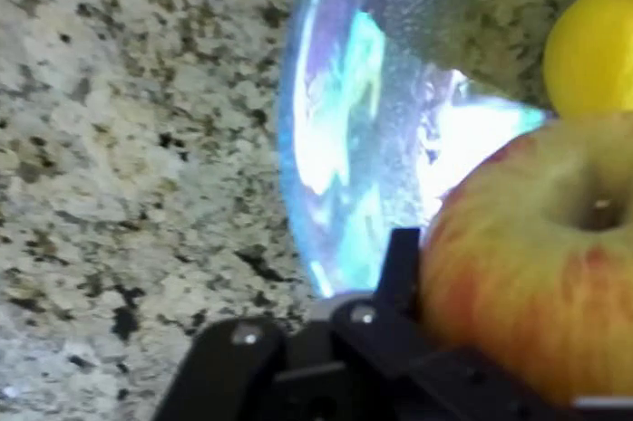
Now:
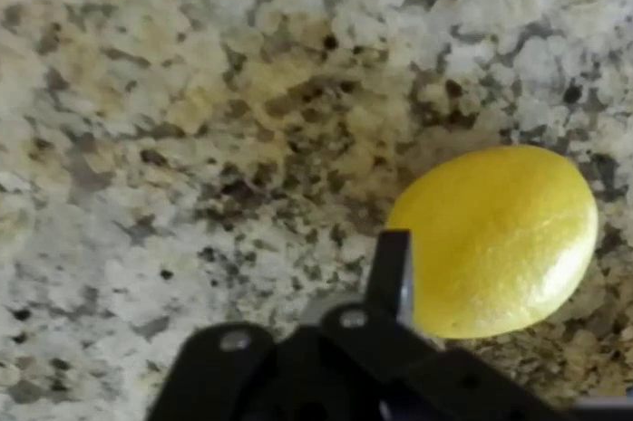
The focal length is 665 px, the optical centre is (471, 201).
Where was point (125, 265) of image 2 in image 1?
[35, 38]
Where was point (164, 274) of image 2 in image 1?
[64, 39]
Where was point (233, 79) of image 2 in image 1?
out of view
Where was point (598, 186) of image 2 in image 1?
out of view
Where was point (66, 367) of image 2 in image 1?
[43, 142]
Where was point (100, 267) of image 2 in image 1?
[20, 45]
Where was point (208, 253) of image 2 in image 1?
[82, 9]
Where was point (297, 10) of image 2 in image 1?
out of view
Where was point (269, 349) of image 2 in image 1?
on the gripper
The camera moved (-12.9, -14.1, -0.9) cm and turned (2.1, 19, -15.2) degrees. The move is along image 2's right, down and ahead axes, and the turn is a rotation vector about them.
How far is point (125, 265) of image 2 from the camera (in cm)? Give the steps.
Same point in image 1: (35, 38)
Lens distortion: small
With the camera's turn undone = (35, 38) rotated by (-2.1, -19, 15.2) degrees = (-287, -165)
Parallax in y = -165 - 265 = -430 px
Pixels from centre = -165 - 201 = -366 px
Depth = (focal length * move down - pixels from centre * move ahead) / parallax = (665 * (-14.1) - (-366) * (-0.9)) / (-430) = (-9376.5 - 329.4) / (-430) = -9705.9 / (-430) = 22.6 cm
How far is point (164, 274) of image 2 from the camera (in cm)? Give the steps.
Same point in image 1: (64, 39)
Lens distortion: small
With the camera's turn undone = (64, 39) rotated by (-2.1, -19, 15.2) degrees = (-239, -148)
Parallax in y = -148 - 274 = -422 px
Pixels from centre = -148 - 201 = -349 px
Depth = (focal length * move down - pixels from centre * move ahead) / parallax = (665 * (-14.1) - (-349) * (-0.9)) / (-422) = (-9376.5 - 314.1) / (-422) = -9690.6 / (-422) = 23.0 cm
